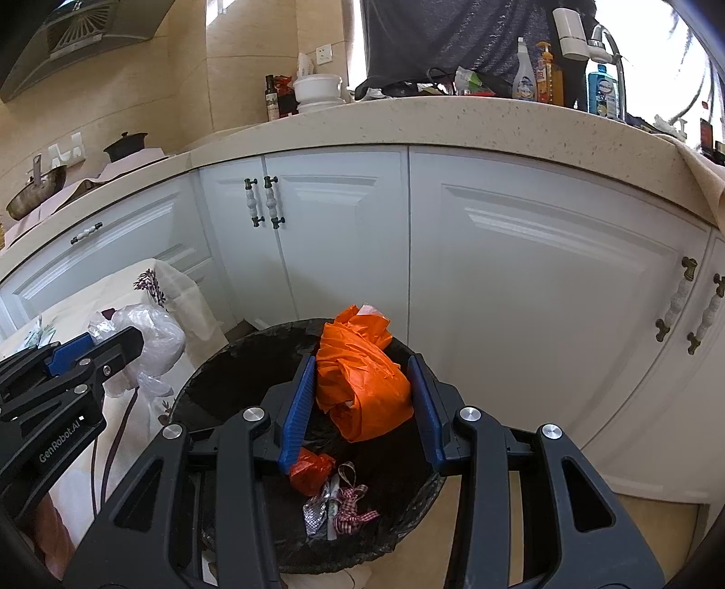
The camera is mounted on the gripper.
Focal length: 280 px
Estimate how far pixel x=202, y=235 lies from pixel x=526, y=205 in the physical scene. Measure in cm.
93 cm
In the actual world, pixel x=406, y=272 is how far from pixel x=176, y=330 (cm)?
36 cm
Guess how far pixel x=189, y=162 is from the lens. Measure in cm.
68 cm
I'm checking: pixel x=202, y=235 further than 150 cm from the camera? True or false?
false
From pixel x=505, y=369, how far is pixel x=189, y=162 (cm)?
98 cm
Is pixel x=505, y=369 less than 17 cm out from the lens? True or false?
false
What's nearer the camera in this picture, pixel x=176, y=330 or pixel x=306, y=480?
pixel x=176, y=330
